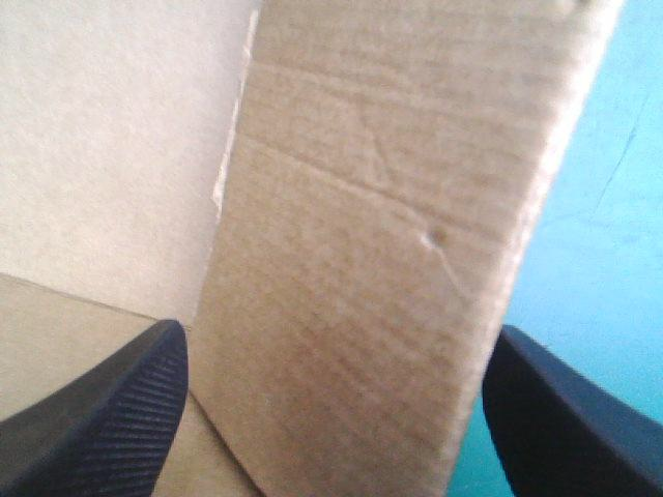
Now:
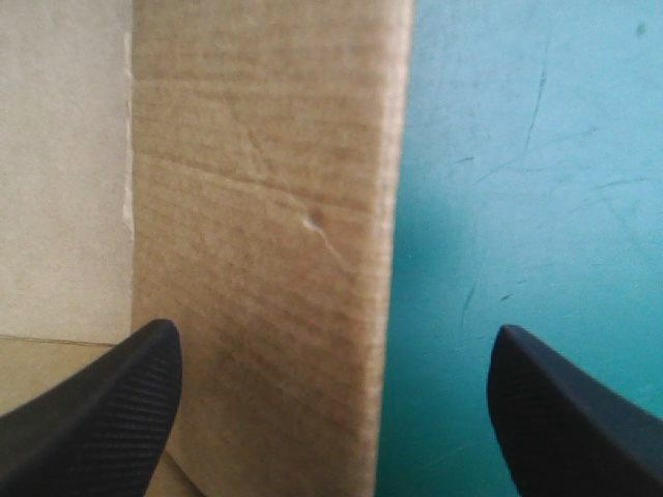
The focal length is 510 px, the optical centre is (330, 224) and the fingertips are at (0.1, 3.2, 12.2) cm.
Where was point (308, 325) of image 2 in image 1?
[406, 338]
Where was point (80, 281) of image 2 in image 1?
[143, 248]
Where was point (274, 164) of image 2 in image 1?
[398, 175]
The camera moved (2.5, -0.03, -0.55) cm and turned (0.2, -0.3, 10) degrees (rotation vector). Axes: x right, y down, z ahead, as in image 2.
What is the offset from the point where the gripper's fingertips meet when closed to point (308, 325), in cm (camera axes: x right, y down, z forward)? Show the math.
Same point in image 1: (406, 338)
Lens distortion: small
With the camera's turn undone = (406, 338) rotated by (-0.2, 0.3, -10) degrees = (428, 325)
Disparity in x = 428 - 308 = 120 px
Pixels from centre = 428 - 330 = 98 px
Depth = (focal length * move right - pixels from centre * move ahead) / disparity = (510 * 2.5 - 98 * (-0.55)) / 120 = (1275 - (-53.9)) / 120 = 1328.9 / 120 = 11.1 cm
Right of the camera = (x - centre x) * depth / focal length = (308 - 330) * 11.1 / 510 = -0.5 cm
Down from the camera = (y - centre y) * depth / focal length = (325 - 224) * 11.1 / 510 = 2.2 cm
Offset = (right, down, depth) - fingertips = (-0.5, 2.2, 11.1) - (0.1, 3.2, 12.2) = (-0.6, -1.0, -1.1) cm
Would the fingertips close on that exact spot? maybe
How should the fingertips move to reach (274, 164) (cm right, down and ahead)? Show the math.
Same point in image 1: (398, 175)
Lens distortion: small
With the camera's turn undone = (398, 175) rotated by (-0.2, 0.3, -10) degrees = (391, 165)
Disparity in x = 391 - 274 = 117 px
Pixels from centre = 391 - 330 = 61 px
Depth = (focal length * move right - pixels from centre * move ahead) / disparity = (510 * 2.5 - 61 * (-0.55)) / 117 = (1275 - (-33.55)) / 117 = 1308.55 / 117 = 11.2 cm
Right of the camera = (x - centre x) * depth / focal length = (274 - 330) * 11.2 / 510 = -1.2 cm
Down from the camera = (y - centre y) * depth / focal length = (164 - 224) * 11.2 / 510 = -1.3 cm
Offset = (right, down, depth) - fingertips = (-1.2, -1.3, 11.2) - (0.1, 3.2, 12.2) = (-1.3, -4.5, -1.0) cm
Would the fingertips close on that exact spot? no
